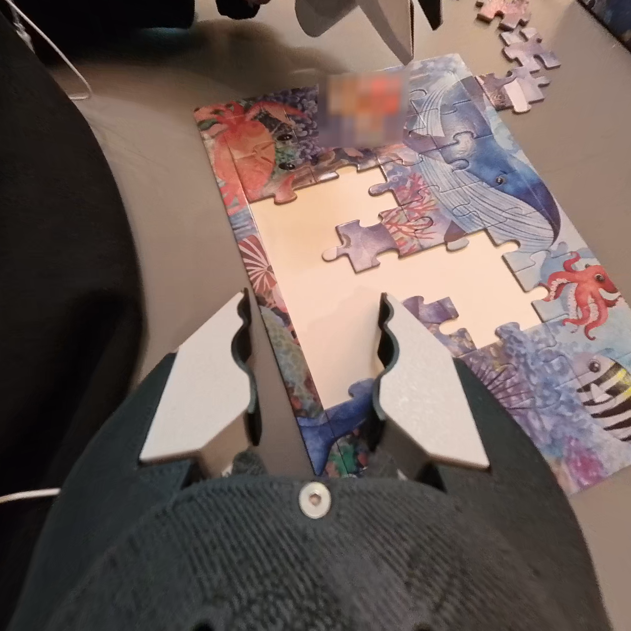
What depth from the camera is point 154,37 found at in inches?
8.08

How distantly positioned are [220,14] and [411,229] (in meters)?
0.218

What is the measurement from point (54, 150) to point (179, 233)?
0.066 metres

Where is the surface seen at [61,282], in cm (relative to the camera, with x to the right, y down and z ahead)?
(-11.2, -1.5, 11.8)

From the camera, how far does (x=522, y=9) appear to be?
0.235 metres

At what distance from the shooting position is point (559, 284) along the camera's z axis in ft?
0.554

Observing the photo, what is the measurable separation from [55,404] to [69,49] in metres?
0.256

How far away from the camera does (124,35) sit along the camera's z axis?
0.204 meters

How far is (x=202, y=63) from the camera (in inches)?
7.92

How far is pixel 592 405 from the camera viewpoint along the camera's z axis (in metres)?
0.150

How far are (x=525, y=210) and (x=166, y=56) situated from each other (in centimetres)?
28.5

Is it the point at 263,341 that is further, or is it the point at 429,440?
the point at 263,341

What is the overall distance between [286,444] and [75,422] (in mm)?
95

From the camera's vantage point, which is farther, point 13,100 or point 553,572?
point 13,100

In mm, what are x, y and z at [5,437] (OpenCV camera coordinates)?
(-116, 46, 100)

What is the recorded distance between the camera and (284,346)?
15.0 centimetres

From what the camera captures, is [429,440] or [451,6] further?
[451,6]

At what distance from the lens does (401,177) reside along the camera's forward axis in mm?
184

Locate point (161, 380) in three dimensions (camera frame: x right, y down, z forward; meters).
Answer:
(-0.046, 0.019, 0.080)

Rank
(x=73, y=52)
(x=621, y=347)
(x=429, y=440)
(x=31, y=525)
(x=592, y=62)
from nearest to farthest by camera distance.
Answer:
(x=429, y=440) < (x=31, y=525) < (x=621, y=347) < (x=73, y=52) < (x=592, y=62)

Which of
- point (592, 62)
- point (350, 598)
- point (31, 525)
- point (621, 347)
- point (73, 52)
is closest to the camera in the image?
point (350, 598)

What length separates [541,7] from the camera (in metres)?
0.241

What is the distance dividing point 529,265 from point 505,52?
194mm
